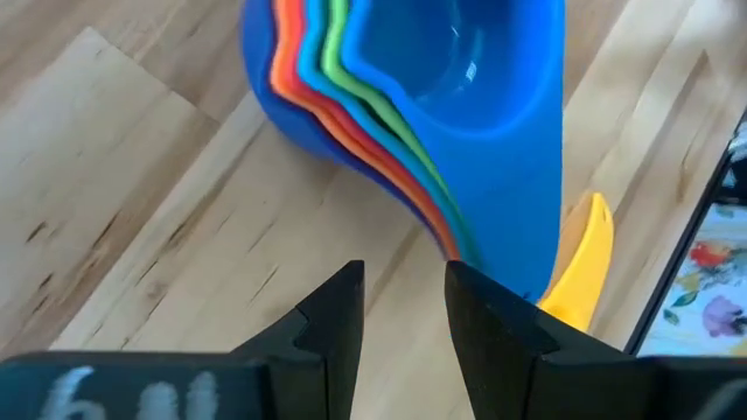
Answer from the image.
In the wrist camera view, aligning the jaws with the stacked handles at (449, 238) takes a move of 10 millimeters right and 13 millimeters up.
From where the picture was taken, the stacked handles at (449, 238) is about 105 millimeters away.
